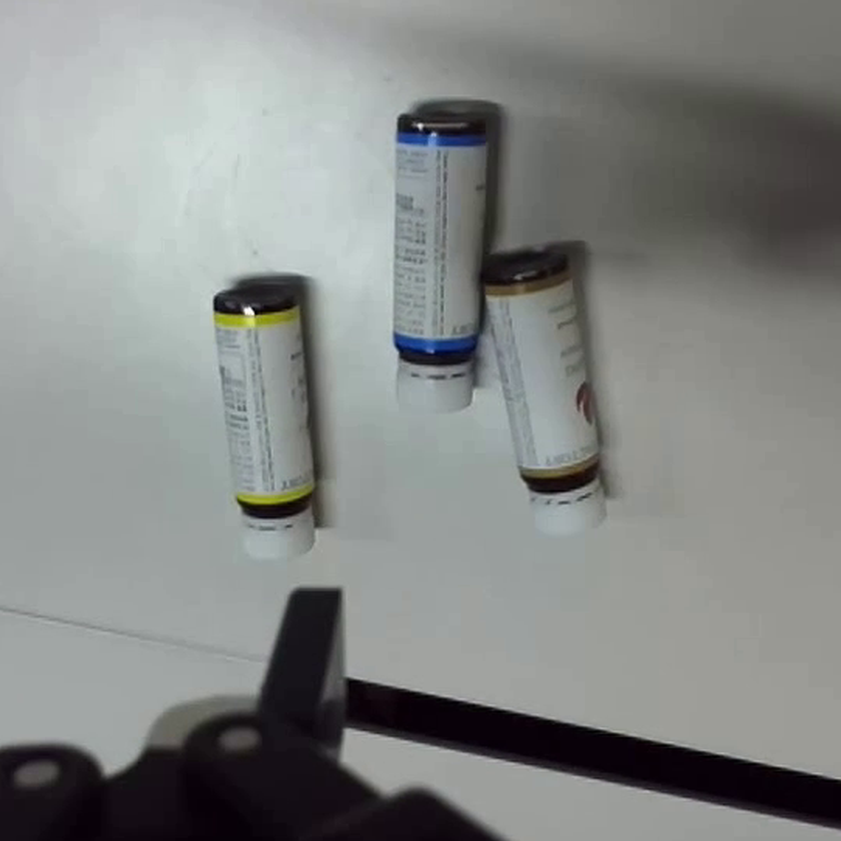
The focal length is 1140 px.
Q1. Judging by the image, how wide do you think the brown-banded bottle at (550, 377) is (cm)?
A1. Roughly 2.5cm.

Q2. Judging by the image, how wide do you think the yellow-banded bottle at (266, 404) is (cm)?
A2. Roughly 2.3cm.

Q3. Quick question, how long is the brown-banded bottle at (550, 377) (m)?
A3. Roughly 0.080m.

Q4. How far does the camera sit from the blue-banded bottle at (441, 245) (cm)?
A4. Roughly 29.7cm.

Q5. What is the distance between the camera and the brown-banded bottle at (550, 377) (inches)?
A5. Roughly 12.1in.

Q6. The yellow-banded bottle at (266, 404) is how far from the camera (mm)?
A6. Roughly 319mm.

